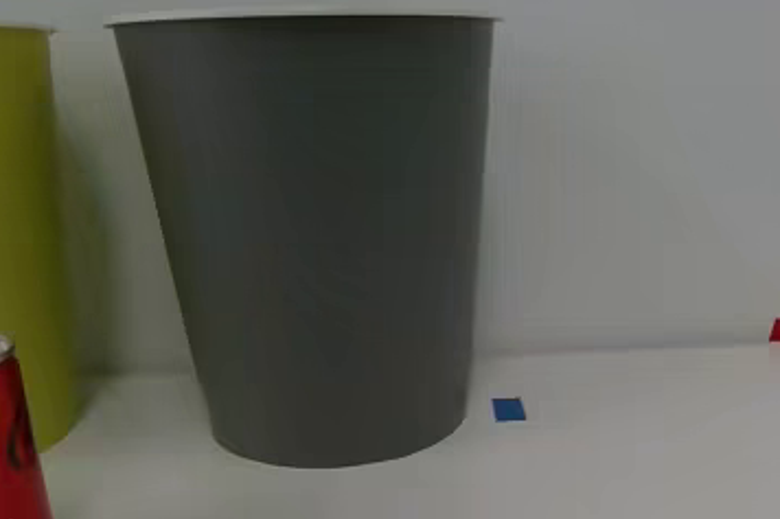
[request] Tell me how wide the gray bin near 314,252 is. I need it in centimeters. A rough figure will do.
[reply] roughly 17 cm
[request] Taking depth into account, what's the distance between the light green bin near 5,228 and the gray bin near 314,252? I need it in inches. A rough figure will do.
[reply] roughly 7 in
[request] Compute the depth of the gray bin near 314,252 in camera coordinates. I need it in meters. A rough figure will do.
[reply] roughly 0.42 m
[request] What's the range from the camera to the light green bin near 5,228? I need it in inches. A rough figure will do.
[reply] roughly 17 in
